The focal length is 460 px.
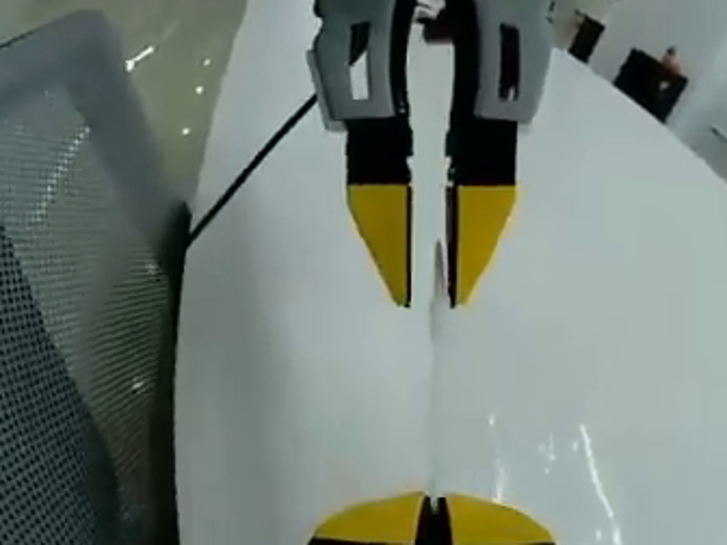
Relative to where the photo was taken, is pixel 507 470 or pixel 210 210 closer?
pixel 507 470

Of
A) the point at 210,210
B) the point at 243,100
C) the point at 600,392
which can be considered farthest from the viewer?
the point at 243,100

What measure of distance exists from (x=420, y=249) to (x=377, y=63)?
8.81 inches

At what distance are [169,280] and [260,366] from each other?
101 mm

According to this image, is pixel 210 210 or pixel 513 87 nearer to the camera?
pixel 513 87

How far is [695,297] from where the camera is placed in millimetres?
428

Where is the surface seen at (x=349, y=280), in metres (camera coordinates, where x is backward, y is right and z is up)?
(-0.312, -0.010, -0.005)

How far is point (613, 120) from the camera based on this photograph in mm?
900

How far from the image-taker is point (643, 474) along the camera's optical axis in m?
0.241

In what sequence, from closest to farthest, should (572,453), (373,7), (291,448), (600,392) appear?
1. (373,7)
2. (291,448)
3. (572,453)
4. (600,392)

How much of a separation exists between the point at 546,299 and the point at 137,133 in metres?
0.335

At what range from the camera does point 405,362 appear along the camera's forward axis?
0.272 m

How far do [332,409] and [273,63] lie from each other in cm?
49.9

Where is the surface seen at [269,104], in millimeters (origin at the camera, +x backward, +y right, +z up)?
(-474, -108, 183)

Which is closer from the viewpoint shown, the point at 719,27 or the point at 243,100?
the point at 243,100

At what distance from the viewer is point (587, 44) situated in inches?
102.45

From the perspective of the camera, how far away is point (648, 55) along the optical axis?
1987mm

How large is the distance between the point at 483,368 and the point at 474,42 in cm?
20.7

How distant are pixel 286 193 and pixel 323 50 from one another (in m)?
0.227

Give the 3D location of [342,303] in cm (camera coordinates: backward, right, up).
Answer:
(-29.5, -1.3, -2.0)

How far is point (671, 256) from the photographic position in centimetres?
48.1

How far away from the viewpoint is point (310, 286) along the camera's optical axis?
11.77 inches

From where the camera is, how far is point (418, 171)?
0.445 meters
